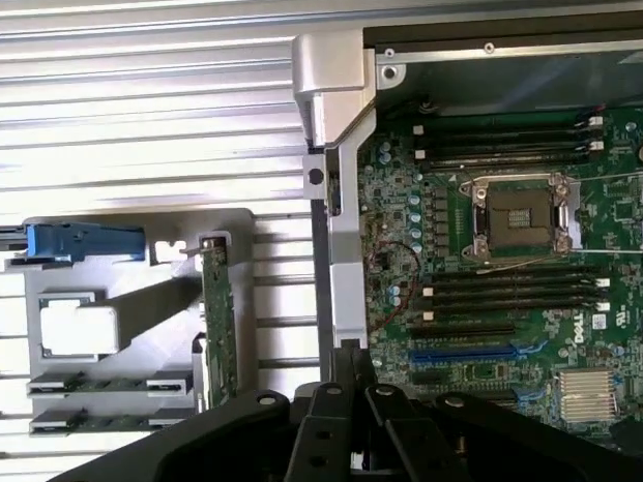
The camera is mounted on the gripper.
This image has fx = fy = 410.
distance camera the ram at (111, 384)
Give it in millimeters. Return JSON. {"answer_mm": 370}
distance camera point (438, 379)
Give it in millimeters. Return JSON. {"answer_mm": 358}
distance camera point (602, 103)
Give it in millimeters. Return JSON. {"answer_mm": 338}
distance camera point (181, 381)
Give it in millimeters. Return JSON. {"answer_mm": 357}
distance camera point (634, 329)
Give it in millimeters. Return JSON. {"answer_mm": 357}
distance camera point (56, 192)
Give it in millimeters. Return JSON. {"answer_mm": 386}
